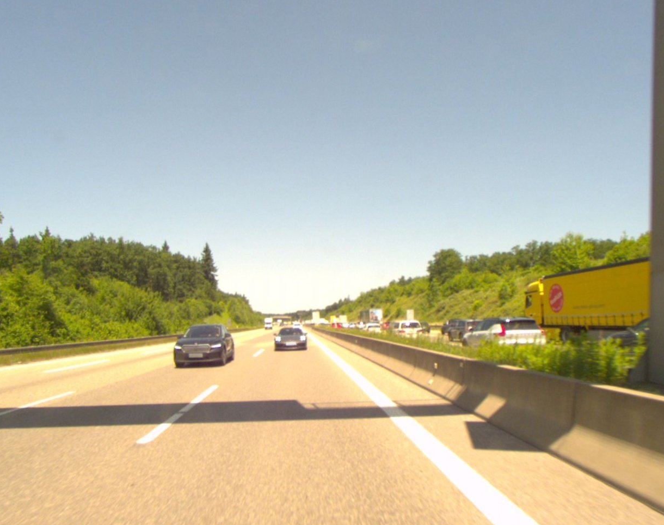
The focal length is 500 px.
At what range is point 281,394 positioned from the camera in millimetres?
11080

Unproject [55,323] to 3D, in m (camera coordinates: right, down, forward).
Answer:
(-20.50, 4.51, 34.78)

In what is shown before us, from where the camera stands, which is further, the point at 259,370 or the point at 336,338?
the point at 336,338

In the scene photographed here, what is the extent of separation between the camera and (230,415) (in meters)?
8.70

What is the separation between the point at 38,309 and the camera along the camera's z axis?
1322 inches

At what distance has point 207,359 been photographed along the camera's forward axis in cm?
1743

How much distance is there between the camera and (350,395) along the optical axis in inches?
417

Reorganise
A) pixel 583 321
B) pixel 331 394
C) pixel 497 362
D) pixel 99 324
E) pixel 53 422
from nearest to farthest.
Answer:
pixel 53 422, pixel 497 362, pixel 331 394, pixel 583 321, pixel 99 324

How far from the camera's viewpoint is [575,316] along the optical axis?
2683 centimetres

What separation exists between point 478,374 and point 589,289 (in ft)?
67.1

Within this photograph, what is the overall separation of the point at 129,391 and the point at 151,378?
2839mm

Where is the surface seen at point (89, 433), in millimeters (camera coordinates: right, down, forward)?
(-3929, 2746, 7429)

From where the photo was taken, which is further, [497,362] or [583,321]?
[583,321]

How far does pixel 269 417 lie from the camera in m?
8.39

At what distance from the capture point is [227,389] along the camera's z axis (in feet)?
39.6

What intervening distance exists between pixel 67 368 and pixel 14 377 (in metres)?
2.73

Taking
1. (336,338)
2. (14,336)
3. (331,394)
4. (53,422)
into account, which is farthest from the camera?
(336,338)

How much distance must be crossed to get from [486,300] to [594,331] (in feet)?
167

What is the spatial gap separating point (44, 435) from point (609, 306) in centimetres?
2410

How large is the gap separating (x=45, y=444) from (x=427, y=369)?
763 centimetres

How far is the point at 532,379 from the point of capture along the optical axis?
7.28 m

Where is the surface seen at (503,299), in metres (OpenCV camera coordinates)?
(21.46, 5.07, 64.65)

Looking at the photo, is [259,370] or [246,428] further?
[259,370]
